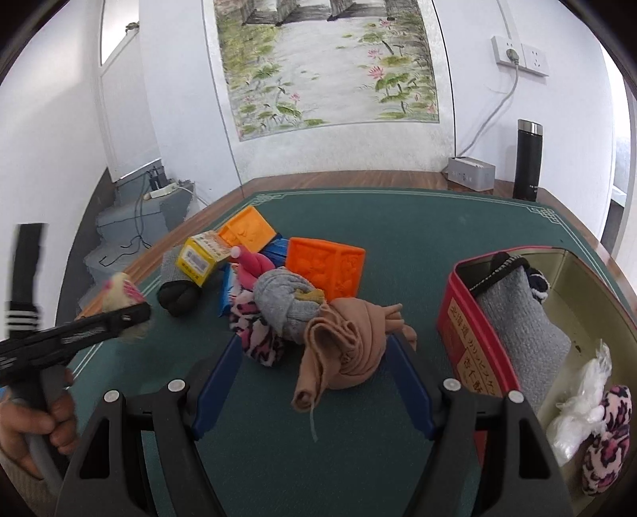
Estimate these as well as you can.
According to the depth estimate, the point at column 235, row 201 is sixty centimetres from the camera.
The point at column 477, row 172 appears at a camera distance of forty-two centimetres.
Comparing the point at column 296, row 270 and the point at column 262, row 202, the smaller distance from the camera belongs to the point at column 296, row 270.
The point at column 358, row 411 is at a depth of fifteen centimetres.
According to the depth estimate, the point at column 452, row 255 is twenty-seven centimetres from the camera.
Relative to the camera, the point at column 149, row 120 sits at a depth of eighty-eight centimetres.
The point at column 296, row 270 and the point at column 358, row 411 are thirteen centimetres apart.
